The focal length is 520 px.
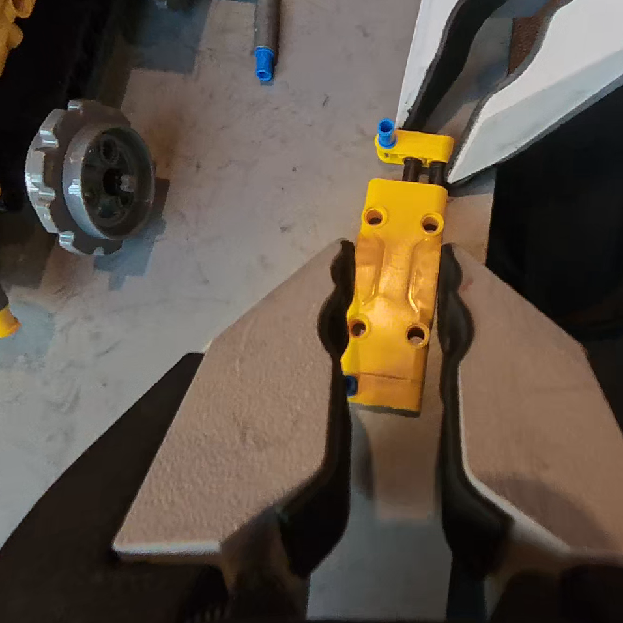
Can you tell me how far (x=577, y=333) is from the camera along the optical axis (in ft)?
0.766

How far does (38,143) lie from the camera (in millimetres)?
138

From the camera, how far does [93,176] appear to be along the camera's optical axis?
0.146 m

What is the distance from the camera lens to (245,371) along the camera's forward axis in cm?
9.4

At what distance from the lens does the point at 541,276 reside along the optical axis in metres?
0.252

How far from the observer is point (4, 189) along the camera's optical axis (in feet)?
0.506

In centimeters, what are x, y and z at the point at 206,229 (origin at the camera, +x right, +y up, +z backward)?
(-2.9, 2.5, -16.6)

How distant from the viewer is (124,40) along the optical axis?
18.5 centimetres

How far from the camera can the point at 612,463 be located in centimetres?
6.8

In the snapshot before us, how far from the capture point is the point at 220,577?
0.066m
